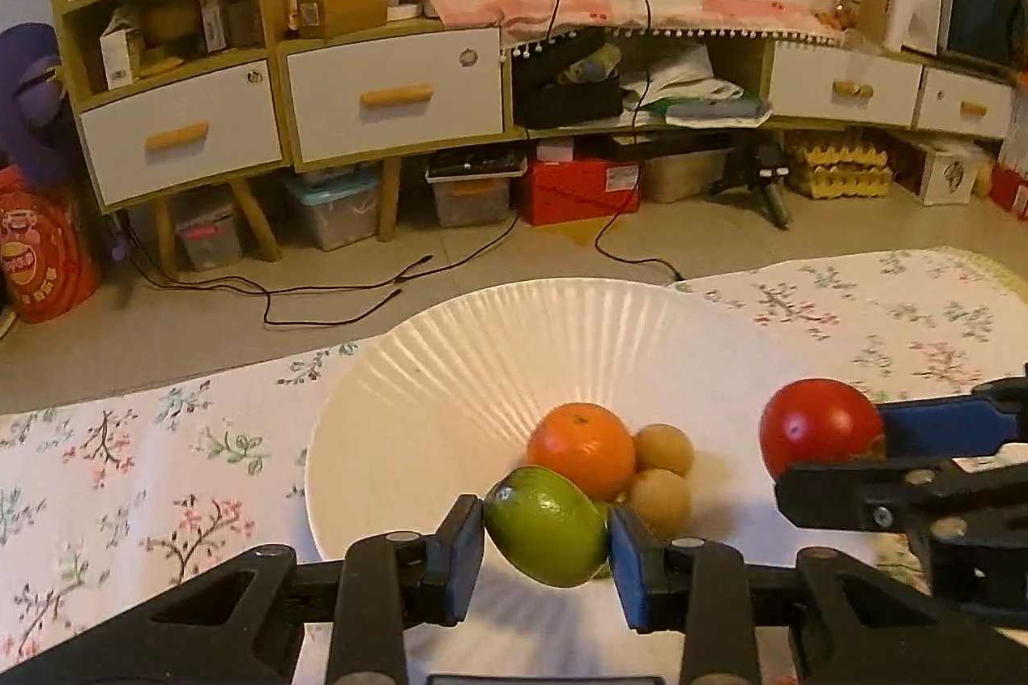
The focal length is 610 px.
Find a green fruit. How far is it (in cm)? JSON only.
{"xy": [542, 523], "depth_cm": 13.9}
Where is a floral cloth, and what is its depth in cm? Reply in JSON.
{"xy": [51, 520], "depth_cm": 21.7}
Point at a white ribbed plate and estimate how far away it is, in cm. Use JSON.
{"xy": [433, 414], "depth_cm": 24.4}
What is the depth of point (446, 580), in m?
0.103
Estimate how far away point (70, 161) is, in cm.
82.5
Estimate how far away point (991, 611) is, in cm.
7.8
